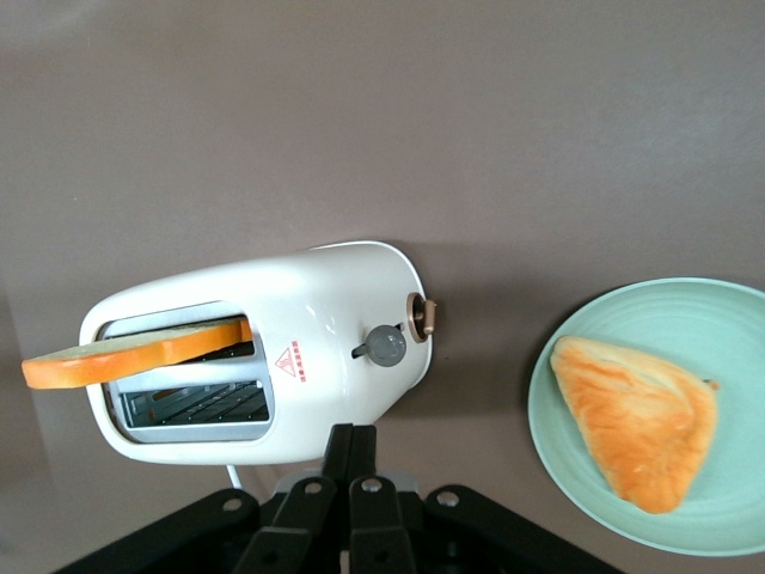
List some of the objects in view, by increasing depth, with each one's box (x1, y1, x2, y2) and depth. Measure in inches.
- bread slice: [22, 317, 252, 389]; 9.6 in
- white toaster: [80, 242, 435, 465]; 10.5 in
- bread slice: [550, 336, 717, 513]; 11.9 in
- light green plate: [528, 279, 765, 556]; 12.4 in

